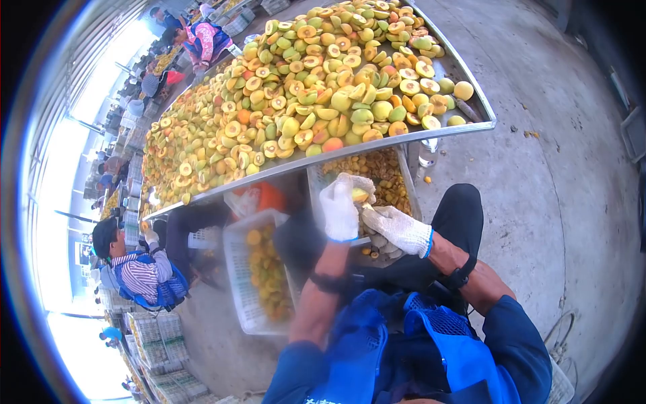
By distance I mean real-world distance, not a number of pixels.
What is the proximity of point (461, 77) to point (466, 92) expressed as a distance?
0.344ft

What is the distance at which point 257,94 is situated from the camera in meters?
0.652

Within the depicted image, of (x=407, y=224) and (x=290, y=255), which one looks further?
(x=290, y=255)

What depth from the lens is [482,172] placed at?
743 millimetres

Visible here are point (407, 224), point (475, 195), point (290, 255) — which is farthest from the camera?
point (290, 255)

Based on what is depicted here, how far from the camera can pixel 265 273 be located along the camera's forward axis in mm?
913

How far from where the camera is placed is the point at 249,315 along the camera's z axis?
0.826 m

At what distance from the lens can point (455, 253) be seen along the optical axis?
1.063 ft

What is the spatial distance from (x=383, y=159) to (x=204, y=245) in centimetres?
122.0

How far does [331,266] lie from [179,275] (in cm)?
106.1

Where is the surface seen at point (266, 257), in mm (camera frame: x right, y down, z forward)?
(-351, 240, 916)

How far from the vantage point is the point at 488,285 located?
0.920 feet

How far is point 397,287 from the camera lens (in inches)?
18.02

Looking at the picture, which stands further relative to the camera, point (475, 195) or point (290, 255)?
point (290, 255)

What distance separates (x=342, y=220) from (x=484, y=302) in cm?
31.2

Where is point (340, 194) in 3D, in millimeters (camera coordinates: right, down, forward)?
(1, -19, 340)

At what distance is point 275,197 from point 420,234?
2.423 ft

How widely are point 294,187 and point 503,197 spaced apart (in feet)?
3.307

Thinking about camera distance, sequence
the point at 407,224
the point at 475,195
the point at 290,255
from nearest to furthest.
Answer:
the point at 407,224, the point at 475,195, the point at 290,255

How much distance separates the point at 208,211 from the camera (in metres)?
1.176

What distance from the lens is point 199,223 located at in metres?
1.093

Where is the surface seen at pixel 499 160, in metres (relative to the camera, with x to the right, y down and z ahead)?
(0.716, -0.203, 0.711)
